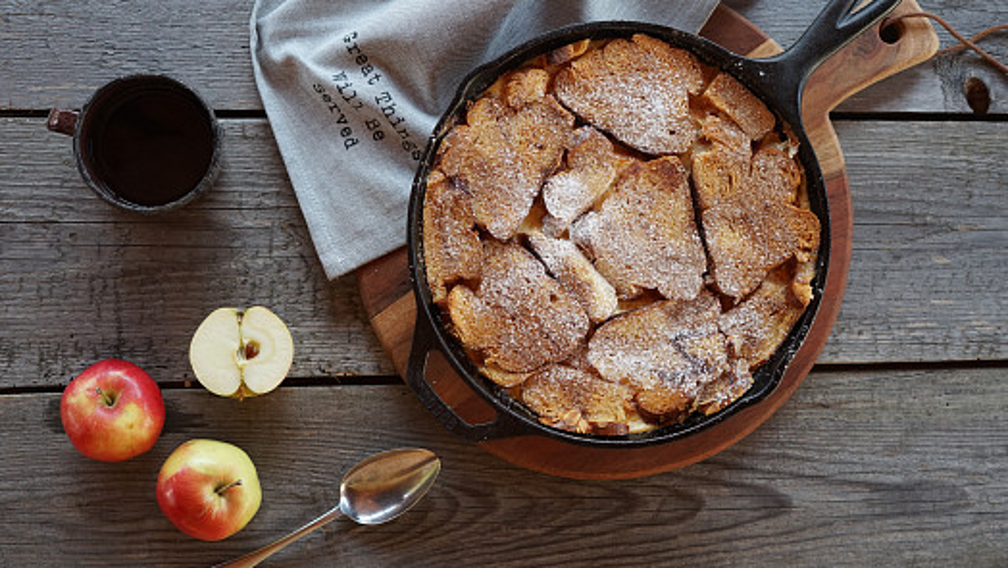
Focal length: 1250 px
> In three-dimensional space, how far apart are the golden brown crust @ (x=620, y=235) and the yellow green apple @ (x=208, y=490)? Report lengths in cm.
33.0 cm.
> Could you work out the distance between the halved apple @ (x=241, y=351) and the spot at (x=581, y=326)? Report lengths in cm.
24.1 cm.
> From where this photo was taken, how far away is the golden brown crust @ (x=620, y=235)? Report lengths in cm.
83.9 cm.
> Estimate how far from the lens the skillet side handle @ (x=439, y=403) is. Report lengths in cm.
83.1 cm.
> Estimate the true distance between the red apple @ (x=112, y=411) and the black ceramic mug @ (x=143, y=143). Report lengths in cm.
18.7 cm.
> Determine the distance from the spot at (x=685, y=168) to the skillet side handle @ (x=439, y=403). Report lengths in cm.
23.0 cm.
> Estimate how far from the lens the red apple @ (x=112, y=411) is. Report lengths in cm.
85.6 cm.
> Less than 60 cm between the lens and the black ceramic mug? Write 1 for yes and 0 for no.
0
